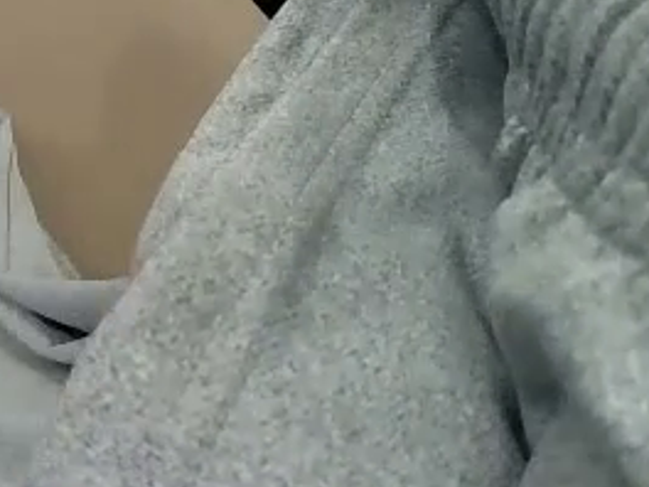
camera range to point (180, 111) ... 53.5 cm
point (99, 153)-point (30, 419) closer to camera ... point (30, 419)
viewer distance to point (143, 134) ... 50.4 cm
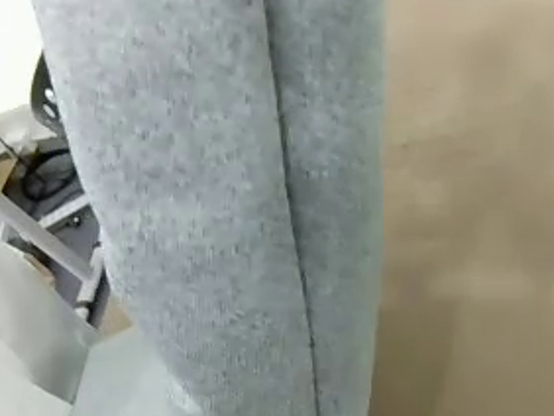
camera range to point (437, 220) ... 56.0 cm
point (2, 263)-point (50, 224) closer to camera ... point (2, 263)
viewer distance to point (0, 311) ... 61.8 cm
